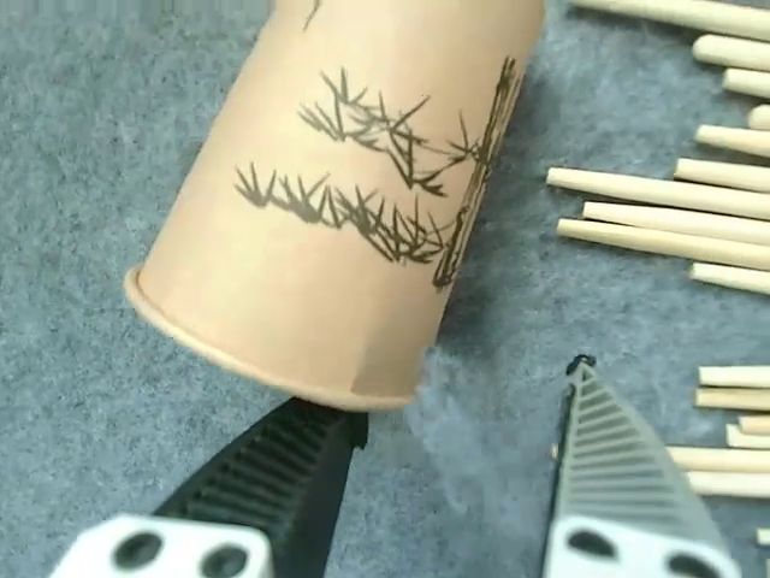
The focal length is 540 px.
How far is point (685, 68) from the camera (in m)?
0.129
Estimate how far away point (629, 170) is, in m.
0.136
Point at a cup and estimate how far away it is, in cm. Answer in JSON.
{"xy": [350, 194], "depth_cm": 10.0}
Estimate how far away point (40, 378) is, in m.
0.214
